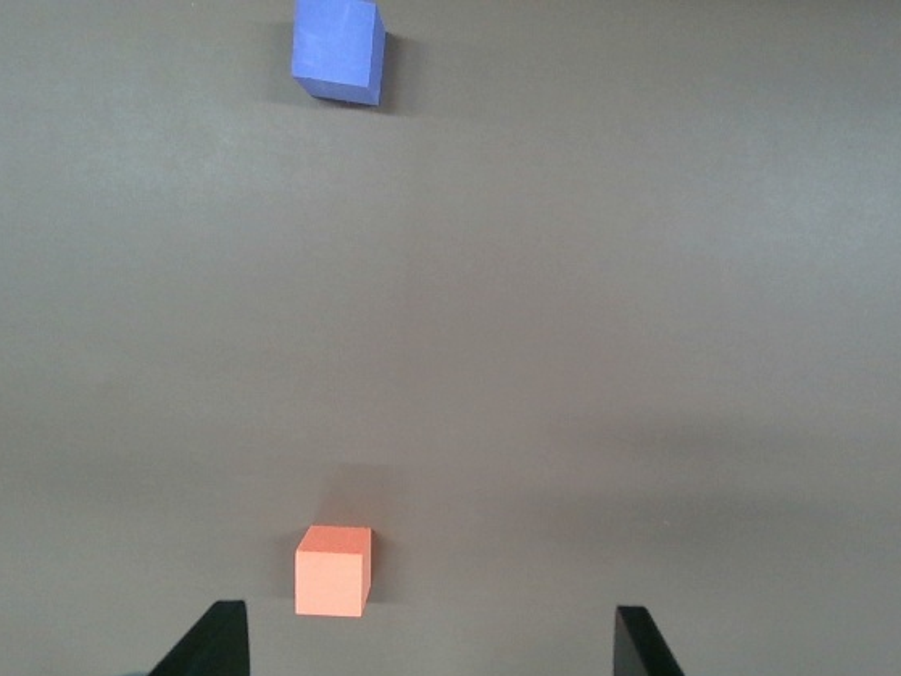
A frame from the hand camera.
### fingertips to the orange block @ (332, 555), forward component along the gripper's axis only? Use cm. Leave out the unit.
38.4

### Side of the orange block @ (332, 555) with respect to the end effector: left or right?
left

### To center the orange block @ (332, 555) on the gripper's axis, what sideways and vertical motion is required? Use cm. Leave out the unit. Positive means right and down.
-11.6, 13.5

